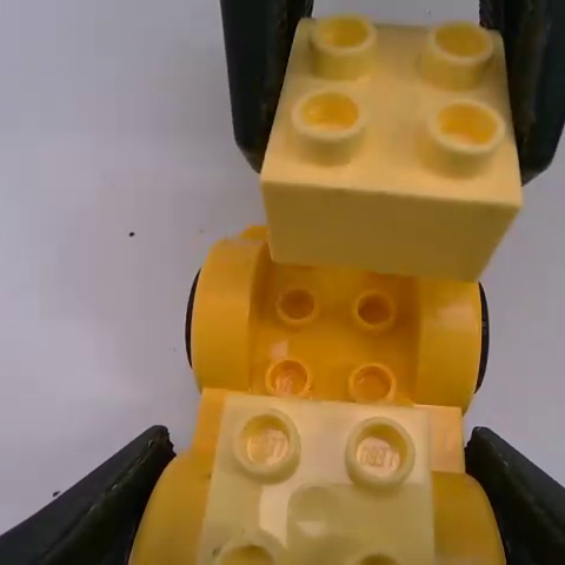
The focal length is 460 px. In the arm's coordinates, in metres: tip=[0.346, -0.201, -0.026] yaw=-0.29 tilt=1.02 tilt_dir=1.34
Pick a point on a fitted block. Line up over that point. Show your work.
Fitted block: pixel (390, 175)
Spot straight below the gripper: (314, 453)
Error right in the picture: about 0.016 m
Error up in the picture: about 0.020 m
Picture right, in the arm's axes = (cos(yaw), sin(yaw)) = (cos(-0.29), sin(-0.29)) = (0.958, -0.286)
Picture up, in the arm's axes = (-sin(yaw), cos(yaw)) = (0.286, 0.958)
Move = error right * picture right + error up * picture up = 0.016 * (0.958, -0.286) + 0.020 * (0.286, 0.958) = (0.021, 0.015) m
Target = tip + move = (0.346, -0.201) + (0.021, 0.015) = (0.367, -0.186) m
Length of the move = sqrt(0.021^2 + 0.015^2) = 0.026 m
Lined up already (within 0.02 m)? 0.026 >= 0.02, so no
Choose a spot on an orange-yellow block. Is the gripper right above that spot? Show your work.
Orange-yellow block: pixel (280, 330)
Spot straight below the gripper: (314, 453)
Error right in the picture: about -0.005 m
Error up in the picture: about 0.021 m
Picture right, in the arm's axes = (cos(yaw), sin(yaw)) = (cos(-0.29), sin(-0.29)) = (0.958, -0.286)
Picture up, in the arm's axes = (-sin(yaw), cos(yaw)) = (0.286, 0.958)
Move = error right * picture right + error up * picture up = -0.005 * (0.958, -0.286) + 0.021 * (0.286, 0.958) = (0.001, 0.022) m
Target = tip + move = (0.346, -0.201) + (0.001, 0.022) = (0.347, -0.179) m
Length of the move = sqrt(0.001^2 + 0.022^2) = 0.022 m
Lined up (within 0.02 m)? 0.022 >= 0.02, so no
